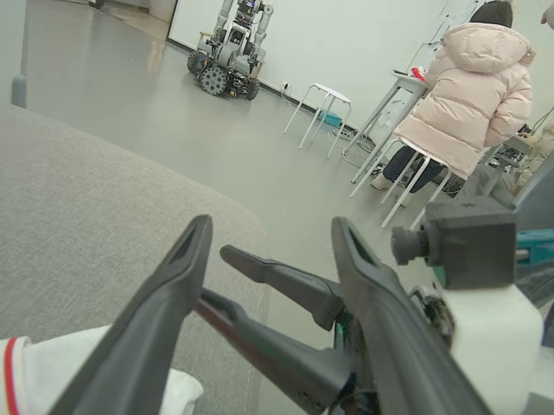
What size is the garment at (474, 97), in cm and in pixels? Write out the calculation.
Actual size ≈ 69.9 cm
Endpoints: (442, 160), (510, 29)
Apparent size = √((510 − 442)² + (160 − 29)²) = 148 px
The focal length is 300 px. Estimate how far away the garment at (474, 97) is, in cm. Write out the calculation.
Distance = focal length × actual size / apparent size = 300 × 69.9 / 148 = 141.7 cm
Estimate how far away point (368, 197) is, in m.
2.08
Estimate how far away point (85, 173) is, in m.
0.36
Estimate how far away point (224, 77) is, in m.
2.44
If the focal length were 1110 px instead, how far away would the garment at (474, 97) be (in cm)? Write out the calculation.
Distance = focal length × actual size / apparent size = 1110 × 69.9 / 148 = 524.2 cm
